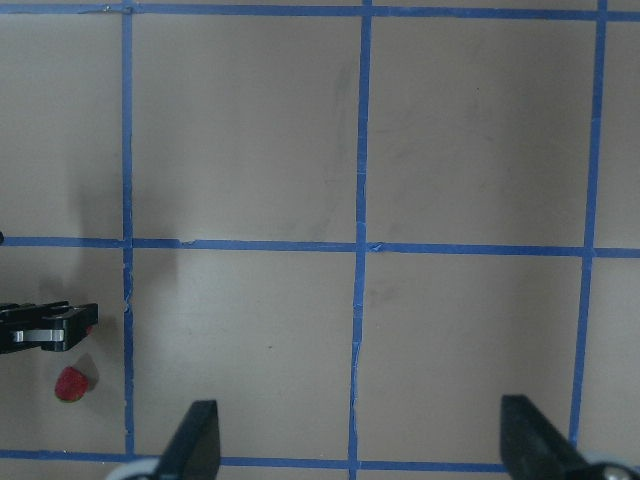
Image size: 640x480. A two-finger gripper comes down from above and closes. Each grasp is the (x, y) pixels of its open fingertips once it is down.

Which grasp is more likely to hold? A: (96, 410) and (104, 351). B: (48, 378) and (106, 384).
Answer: B

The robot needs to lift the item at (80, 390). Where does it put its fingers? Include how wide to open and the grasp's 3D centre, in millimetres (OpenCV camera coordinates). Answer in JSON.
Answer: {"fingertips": [[60, 359], [93, 401]], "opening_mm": 55, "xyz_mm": [-257, 147, 488]}

